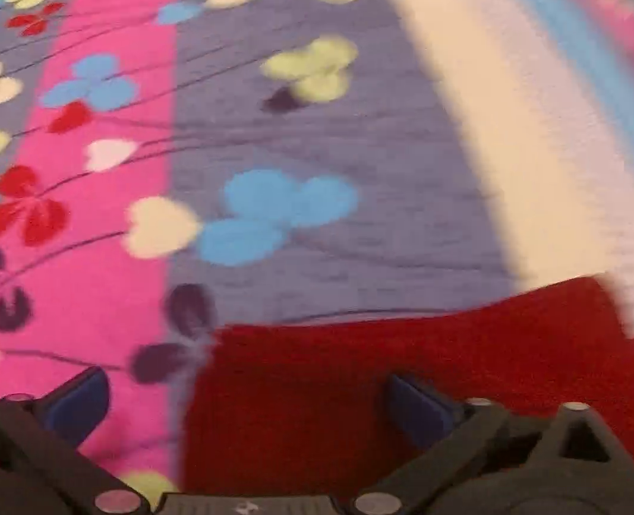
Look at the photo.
**Question:** Give the range difference of the bedspread at column 120, row 119 relative to the point at column 404, row 387.
**Answer:** 4.9 in

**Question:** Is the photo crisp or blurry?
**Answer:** It is somewhat blurry, with soft edges throughout.

**Question:** Distance from camera to the point at column 214, row 22 minus distance to the point at column 630, row 262: what is it?
**Answer:** 2.2 in

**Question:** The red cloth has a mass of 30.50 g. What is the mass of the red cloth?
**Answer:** 30.50 g

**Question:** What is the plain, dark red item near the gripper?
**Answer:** It is a piece of red cloth.

**Question:** From the camera's point of view, is the point at column 564, row 259 more than 6 in away? Answer yes or no.
**Answer:** yes

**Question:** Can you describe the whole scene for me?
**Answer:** A gripper with two dark fingers is held over a colorful patterned fabric with pink, gray-purple and cream stripes, decorated with flowers, hearts and thin curving stems. A plain dark red cloth lies on top of the fabric, near the gripper.

